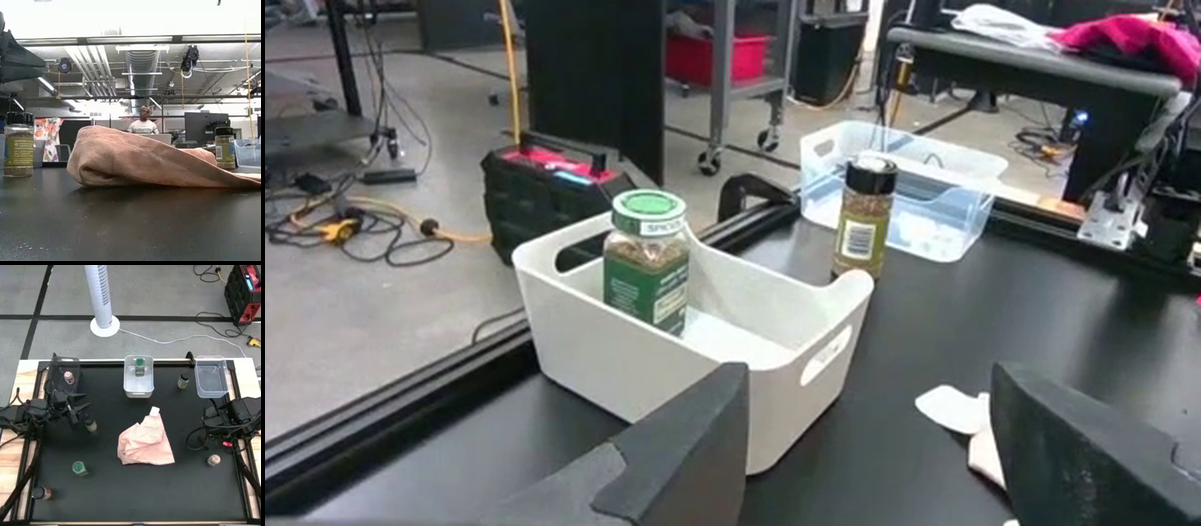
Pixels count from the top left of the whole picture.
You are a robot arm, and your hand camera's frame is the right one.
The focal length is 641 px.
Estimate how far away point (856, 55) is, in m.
4.083
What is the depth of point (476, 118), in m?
3.502
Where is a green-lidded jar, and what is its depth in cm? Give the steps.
Pixel: (648, 255)
Edges: (602, 257), (688, 264)
Size in pixels = sqrt((688 - 602)**2 + (264 - 257)**2) = 86 px
Physical size ~ 5.4 cm
Distance from the camera = focal length * physical size / size in pixels = 641 * 5.4 / 86 = 40.2 cm
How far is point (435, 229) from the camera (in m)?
2.321
